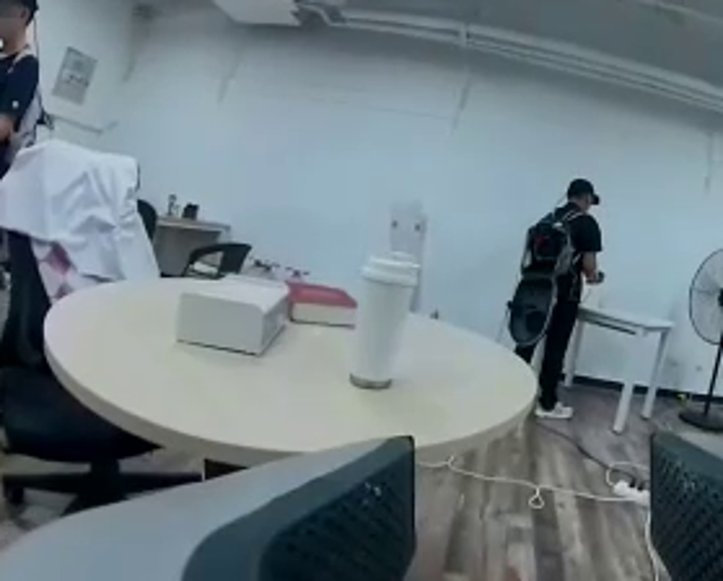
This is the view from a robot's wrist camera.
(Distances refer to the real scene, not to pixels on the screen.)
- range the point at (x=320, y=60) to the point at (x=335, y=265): 214 cm.
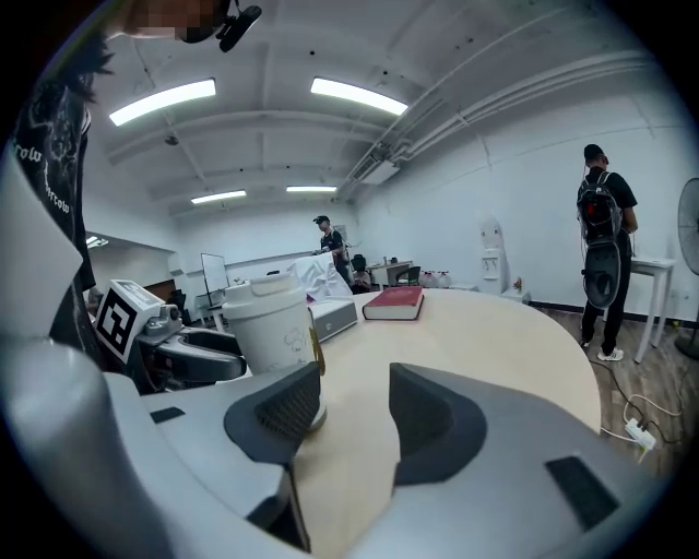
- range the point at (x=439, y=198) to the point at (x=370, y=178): 179 cm.
